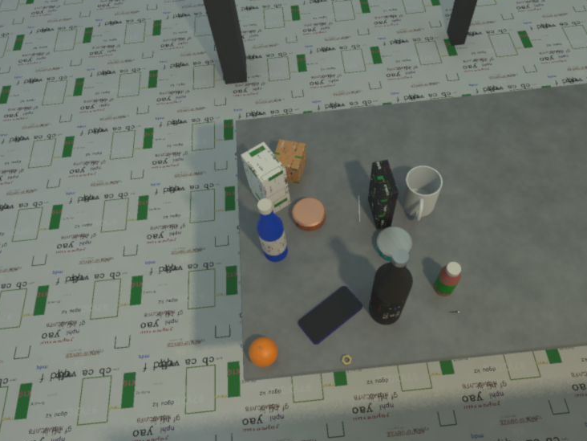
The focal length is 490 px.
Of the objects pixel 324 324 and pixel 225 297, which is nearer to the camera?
pixel 324 324

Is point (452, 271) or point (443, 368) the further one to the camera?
point (443, 368)

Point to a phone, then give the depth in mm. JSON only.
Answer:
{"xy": [329, 315], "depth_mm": 1124}

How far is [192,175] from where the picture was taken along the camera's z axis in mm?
2097

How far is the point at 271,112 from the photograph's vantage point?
2.234m

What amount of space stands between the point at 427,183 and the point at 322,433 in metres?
0.888

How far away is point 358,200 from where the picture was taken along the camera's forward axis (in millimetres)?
1270

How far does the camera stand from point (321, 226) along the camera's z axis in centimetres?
124.0

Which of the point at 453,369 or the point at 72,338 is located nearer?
the point at 453,369

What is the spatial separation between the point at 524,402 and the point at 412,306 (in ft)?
2.501

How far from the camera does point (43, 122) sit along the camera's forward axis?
2302mm

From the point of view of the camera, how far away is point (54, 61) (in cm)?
249.5

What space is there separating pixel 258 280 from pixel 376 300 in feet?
1.031

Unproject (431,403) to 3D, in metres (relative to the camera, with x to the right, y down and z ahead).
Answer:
(0.457, 0.603, 1.591)

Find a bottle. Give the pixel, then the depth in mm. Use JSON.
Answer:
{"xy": [271, 232], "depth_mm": 1077}

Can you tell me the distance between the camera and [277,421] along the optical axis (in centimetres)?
160.1

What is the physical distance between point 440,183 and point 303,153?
0.361m

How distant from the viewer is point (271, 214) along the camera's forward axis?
40.81 inches

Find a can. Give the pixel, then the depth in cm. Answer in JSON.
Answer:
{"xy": [392, 241], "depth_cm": 117.3}

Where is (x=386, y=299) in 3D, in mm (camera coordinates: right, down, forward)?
(185, 157, 967)
